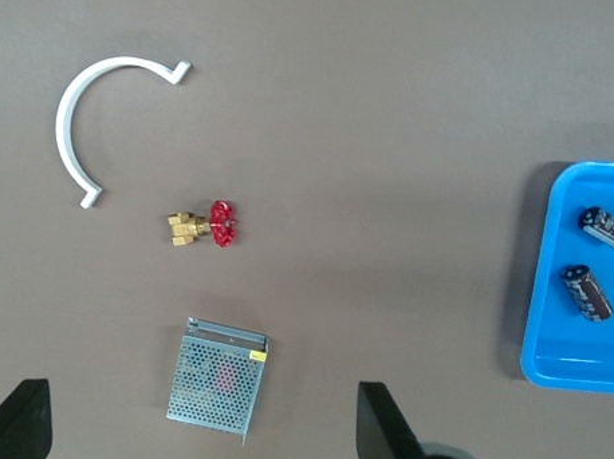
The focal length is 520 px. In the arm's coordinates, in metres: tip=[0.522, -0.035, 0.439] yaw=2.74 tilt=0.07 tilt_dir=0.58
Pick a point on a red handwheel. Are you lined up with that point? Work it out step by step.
Red handwheel: at (221, 221)
Where the gripper would land: (242, 212)
Error right in the picture ≈ -0.021 m
Error up in the picture ≈ -0.004 m
Picture right, in the arm's axes = (cos(yaw), sin(yaw)) = (cos(2.74), sin(2.74)) = (-0.920, 0.391)
Picture up, in the arm's axes = (-sin(yaw), cos(yaw)) = (-0.391, -0.920)
Move = error right × picture right + error up × picture up = -0.021 × (-0.920, 0.391) + (-0.004) × (-0.391, -0.920) = (0.021, -0.005) m
New position = tip + move = (0.522, -0.035) + (0.021, -0.005) = (0.543, -0.040) m
Distance to move = √(0.021² + (-0.005)²) = 0.022 m
Lined up (within 0.02 m)? 0.022 ≥ 0.02, so no
